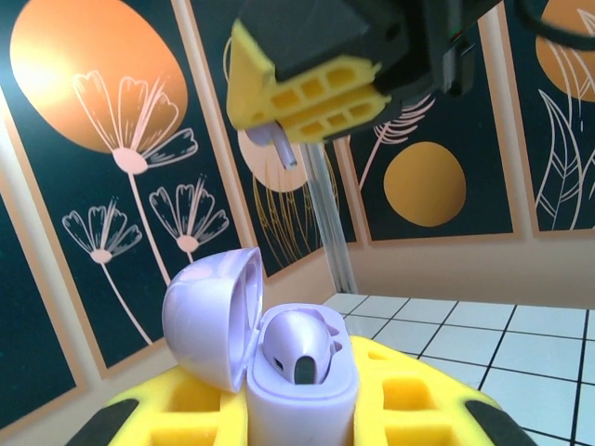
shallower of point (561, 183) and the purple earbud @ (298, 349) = purple earbud @ (298, 349)
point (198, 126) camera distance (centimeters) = 70.1
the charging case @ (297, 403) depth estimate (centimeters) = 5.4
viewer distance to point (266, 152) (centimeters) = 82.5
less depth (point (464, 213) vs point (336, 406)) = point (336, 406)
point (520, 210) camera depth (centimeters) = 66.9
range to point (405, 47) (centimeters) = 13.2
